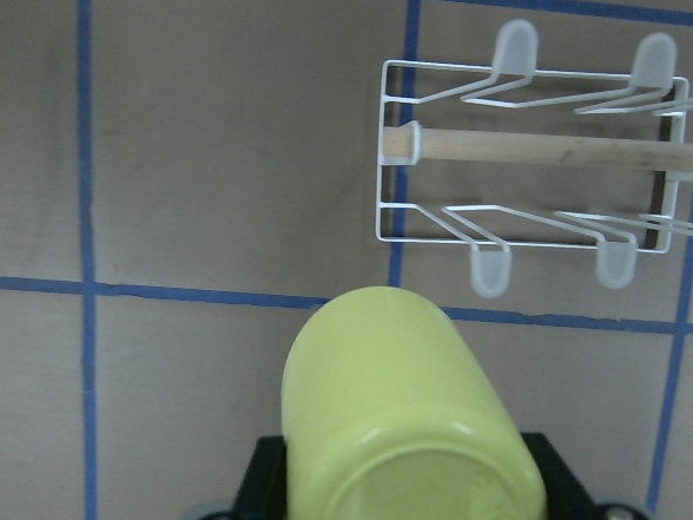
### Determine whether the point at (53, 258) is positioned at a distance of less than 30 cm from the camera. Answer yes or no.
No

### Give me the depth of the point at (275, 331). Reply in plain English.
Depth: 43.8 cm.

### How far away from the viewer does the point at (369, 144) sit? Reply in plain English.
Approximately 41.6 cm.

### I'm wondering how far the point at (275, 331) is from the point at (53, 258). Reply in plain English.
I'd say 17.9 cm.

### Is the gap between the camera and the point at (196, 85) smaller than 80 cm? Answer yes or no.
Yes

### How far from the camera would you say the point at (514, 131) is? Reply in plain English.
Looks like 41.5 cm.

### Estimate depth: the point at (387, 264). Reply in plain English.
43.0 cm or so.

